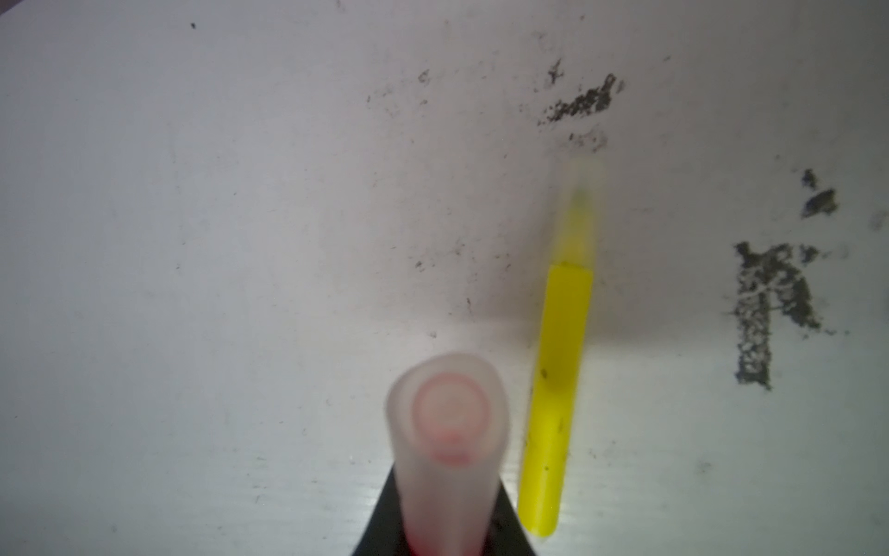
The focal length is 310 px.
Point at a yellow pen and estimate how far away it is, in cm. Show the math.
Position in the image: (569, 281)
Opposite edges: (539, 343), (582, 349)
Size in the image = sqrt((582 - 539)^2 + (349 - 343)^2) = 43 px
Real size ≈ 1.5 cm
Distance = focal length * real size / size in the image = 310 * 1.5 / 43 = 10.8 cm
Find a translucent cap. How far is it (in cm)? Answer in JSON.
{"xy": [440, 473], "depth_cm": 7.8}
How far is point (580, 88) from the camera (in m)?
0.12
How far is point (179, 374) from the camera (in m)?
0.18
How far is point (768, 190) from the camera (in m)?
0.10
